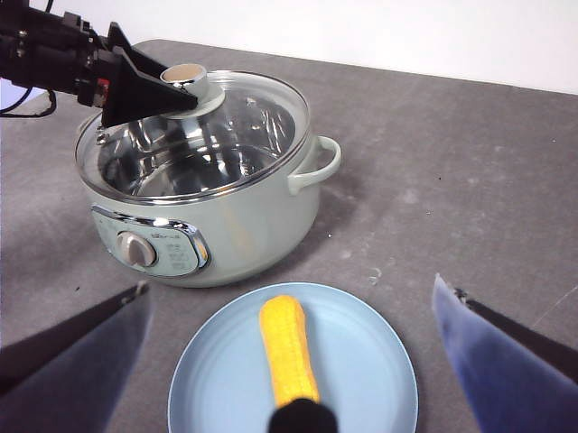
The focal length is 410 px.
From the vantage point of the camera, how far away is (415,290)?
415 mm

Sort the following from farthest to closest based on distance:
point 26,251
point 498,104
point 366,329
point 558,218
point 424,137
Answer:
point 498,104, point 424,137, point 26,251, point 558,218, point 366,329

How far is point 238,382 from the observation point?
7.0cm

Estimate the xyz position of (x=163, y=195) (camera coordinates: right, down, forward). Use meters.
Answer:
(-0.159, -0.024, 0.487)

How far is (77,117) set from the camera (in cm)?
74.7

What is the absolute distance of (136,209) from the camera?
1.144ft

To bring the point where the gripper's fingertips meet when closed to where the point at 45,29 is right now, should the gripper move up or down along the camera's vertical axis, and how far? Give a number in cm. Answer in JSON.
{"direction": "up", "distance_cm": 16.2}

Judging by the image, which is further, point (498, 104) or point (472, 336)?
point (498, 104)

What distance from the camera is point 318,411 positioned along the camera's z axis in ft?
1.037

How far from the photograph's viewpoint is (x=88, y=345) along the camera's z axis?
0.080 metres

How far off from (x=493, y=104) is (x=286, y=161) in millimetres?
444

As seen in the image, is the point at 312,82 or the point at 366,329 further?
the point at 312,82

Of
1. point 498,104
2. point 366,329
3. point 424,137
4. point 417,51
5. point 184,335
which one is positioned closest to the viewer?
point 366,329

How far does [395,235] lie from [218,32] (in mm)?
681

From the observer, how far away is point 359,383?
0.072m

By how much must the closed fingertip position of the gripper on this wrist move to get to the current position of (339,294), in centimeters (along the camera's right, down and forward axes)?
(4.1, 5.1, 25.9)

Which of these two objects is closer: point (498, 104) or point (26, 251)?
point (26, 251)

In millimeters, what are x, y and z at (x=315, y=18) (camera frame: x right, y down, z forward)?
(37, -376, 779)

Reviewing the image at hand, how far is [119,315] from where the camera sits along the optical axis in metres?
0.091

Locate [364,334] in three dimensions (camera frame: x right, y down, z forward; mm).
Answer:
(62, 108, 369)

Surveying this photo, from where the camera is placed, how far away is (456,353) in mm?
98

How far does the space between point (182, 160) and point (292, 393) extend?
31.8cm

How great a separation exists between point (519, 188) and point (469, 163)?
7.2 centimetres

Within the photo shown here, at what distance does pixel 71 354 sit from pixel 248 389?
33mm

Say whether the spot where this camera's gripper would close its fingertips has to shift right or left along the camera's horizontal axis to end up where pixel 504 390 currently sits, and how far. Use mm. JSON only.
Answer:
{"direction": "right", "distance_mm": 29}

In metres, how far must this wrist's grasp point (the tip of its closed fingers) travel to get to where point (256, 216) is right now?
0.242

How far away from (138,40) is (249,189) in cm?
88.7
